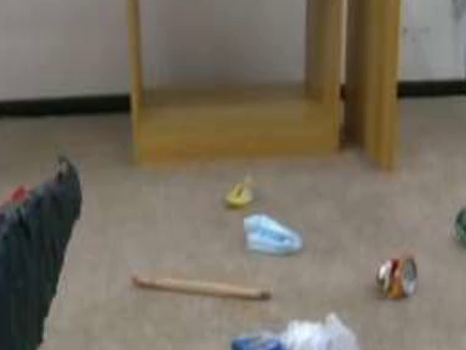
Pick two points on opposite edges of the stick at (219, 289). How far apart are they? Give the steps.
True size: about 26.2 cm
Opposite edges: (133, 281), (271, 295)
Size in the image = sqrt((271 - 133)^2 + (295 - 281)^2) = 139 px
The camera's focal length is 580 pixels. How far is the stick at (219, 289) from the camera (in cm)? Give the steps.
Depth = focal length * true size / size in the image = 580 * 26.2 / 139 = 109.3 cm
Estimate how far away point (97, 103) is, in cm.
201.5
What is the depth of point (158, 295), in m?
1.070
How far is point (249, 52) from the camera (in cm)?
207.9
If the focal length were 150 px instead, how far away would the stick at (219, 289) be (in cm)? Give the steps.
Depth = focal length * true size / size in the image = 150 * 26.2 / 139 = 28.3 cm
